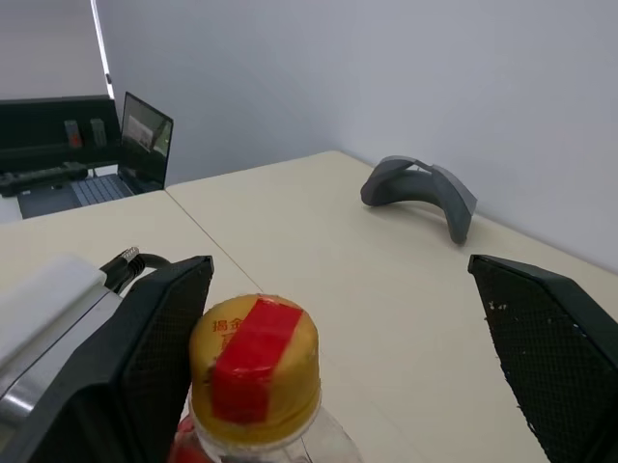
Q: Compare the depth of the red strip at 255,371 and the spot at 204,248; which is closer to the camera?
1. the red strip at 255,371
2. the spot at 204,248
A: 1. the red strip at 255,371
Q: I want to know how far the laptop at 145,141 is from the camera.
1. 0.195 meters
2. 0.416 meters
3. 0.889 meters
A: 3. 0.889 meters
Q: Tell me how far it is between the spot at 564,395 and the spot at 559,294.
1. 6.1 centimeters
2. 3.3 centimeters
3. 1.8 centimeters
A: 3. 1.8 centimeters
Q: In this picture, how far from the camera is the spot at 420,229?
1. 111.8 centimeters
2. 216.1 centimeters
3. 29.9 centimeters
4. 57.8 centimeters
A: 4. 57.8 centimeters
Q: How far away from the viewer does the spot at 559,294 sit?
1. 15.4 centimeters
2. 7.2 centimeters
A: 2. 7.2 centimeters
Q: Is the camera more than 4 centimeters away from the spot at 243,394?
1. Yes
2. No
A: 1. Yes
